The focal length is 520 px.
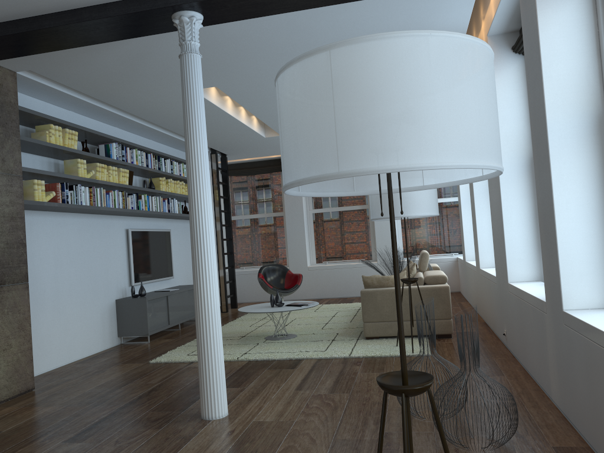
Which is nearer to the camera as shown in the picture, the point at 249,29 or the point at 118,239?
the point at 249,29

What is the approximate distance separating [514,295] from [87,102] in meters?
5.06

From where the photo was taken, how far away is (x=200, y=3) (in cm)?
362

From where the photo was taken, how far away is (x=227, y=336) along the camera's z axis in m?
6.91

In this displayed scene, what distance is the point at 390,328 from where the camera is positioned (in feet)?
19.5

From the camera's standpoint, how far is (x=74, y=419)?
3905mm

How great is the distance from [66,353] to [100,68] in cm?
321

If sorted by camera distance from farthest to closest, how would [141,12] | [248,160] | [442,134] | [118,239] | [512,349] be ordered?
[248,160], [118,239], [512,349], [141,12], [442,134]

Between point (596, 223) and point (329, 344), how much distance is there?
3428mm

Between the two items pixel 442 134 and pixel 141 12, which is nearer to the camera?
pixel 442 134

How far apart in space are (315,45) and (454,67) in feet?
12.1

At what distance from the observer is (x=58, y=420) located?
3.90 metres

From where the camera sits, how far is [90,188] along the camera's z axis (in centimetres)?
607

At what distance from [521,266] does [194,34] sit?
347cm

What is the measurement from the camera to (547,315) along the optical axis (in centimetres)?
347

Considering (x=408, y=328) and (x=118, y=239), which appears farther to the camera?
(x=118, y=239)

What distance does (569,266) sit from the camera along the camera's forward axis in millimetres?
3090

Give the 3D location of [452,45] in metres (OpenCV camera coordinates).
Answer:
(0.40, -0.49, 1.40)

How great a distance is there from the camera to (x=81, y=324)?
6.26m

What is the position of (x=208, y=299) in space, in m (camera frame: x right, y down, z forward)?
(-0.66, 0.52, 3.69)

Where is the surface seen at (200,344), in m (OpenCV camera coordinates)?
(-0.72, 0.83, 3.69)

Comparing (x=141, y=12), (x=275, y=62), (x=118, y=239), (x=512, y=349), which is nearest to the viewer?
(x=141, y=12)

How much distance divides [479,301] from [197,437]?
489 cm
